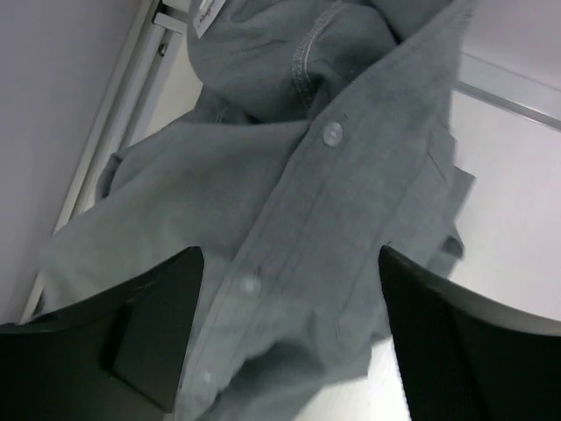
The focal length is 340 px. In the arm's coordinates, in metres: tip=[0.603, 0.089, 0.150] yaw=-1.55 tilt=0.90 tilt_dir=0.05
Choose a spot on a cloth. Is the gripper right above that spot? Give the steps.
Cloth: pixel (289, 333)
Where the gripper would land: (289, 251)
Gap right in the image ≈ -0.001 m
Gap up in the image ≈ -0.047 m
Image right, in the arm's axes = (cos(yaw), sin(yaw)) = (cos(-1.55), sin(-1.55)) = (0.021, -1.000)
Image up, in the arm's axes = (-sin(yaw), cos(yaw)) = (1.000, 0.021)
Move = gap right · image right + gap up · image up = -0.001 · (0.021, -1.000) + (-0.047) · (1.000, 0.021) = (-0.047, 0.000) m
New position = tip + move = (0.603, 0.089) + (-0.047, 0.000) = (0.556, 0.089) m
Length of the move = √((-0.047)² + 0.000²) = 0.047 m
Lined up (within 0.02 m)? 0.047 ≥ 0.02, so no
